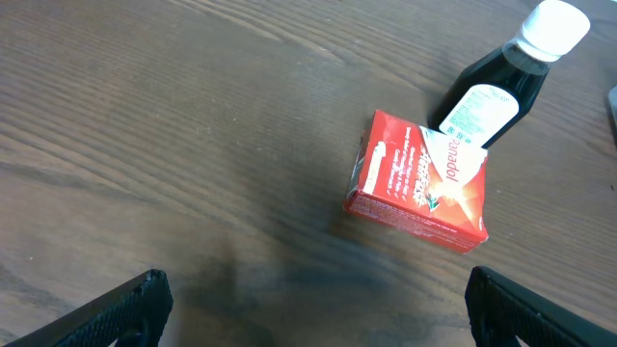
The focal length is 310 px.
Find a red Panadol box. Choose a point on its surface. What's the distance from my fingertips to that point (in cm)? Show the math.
Where the fingertips would meet: at (307, 284), depth ≈ 9.5 cm
Red Panadol box: at (416, 187), depth ≈ 19.5 cm
Forward = object depth − fingertip depth = 19.5 − 9.5 = 10.0 cm
Right of the fingertips ≈ 6.7 cm
Down from the fingertips ≈ -2.5 cm
Distance = √(forward² + right² + down²) = √(10.0² + 6.7² + (-2.5)²) = 12.3 cm
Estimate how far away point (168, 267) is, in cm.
17.6
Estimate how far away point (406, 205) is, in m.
0.188
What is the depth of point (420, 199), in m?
0.191
